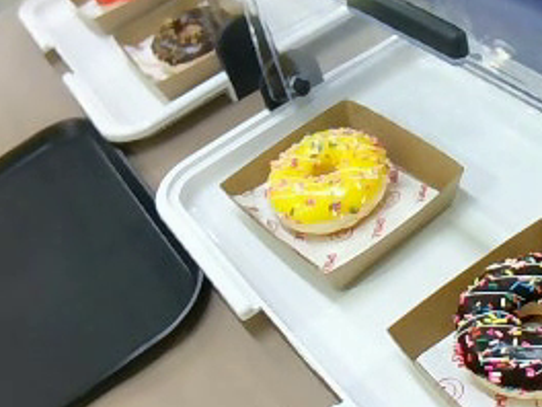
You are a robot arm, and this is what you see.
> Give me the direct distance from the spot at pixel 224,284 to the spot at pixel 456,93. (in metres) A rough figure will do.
approx. 0.26 m
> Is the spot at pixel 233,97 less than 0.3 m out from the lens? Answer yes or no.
no
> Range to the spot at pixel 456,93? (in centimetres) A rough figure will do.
approx. 62 cm
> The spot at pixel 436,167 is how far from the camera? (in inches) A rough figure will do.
approx. 21 in
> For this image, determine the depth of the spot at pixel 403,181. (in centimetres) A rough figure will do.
approx. 55 cm
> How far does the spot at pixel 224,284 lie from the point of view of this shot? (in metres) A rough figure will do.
approx. 0.52 m
